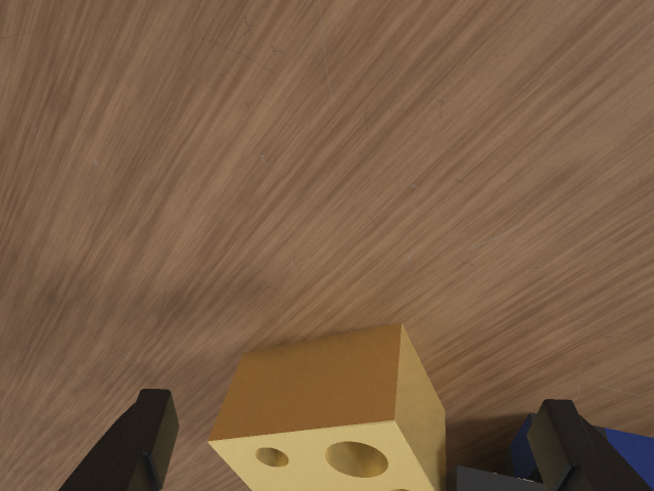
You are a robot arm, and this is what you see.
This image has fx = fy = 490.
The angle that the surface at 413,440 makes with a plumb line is 1°.
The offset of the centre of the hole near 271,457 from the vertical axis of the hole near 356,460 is 1.4 inches.
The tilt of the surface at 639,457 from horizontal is 90°.
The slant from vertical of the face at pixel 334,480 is 90°.
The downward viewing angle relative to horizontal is 52°.
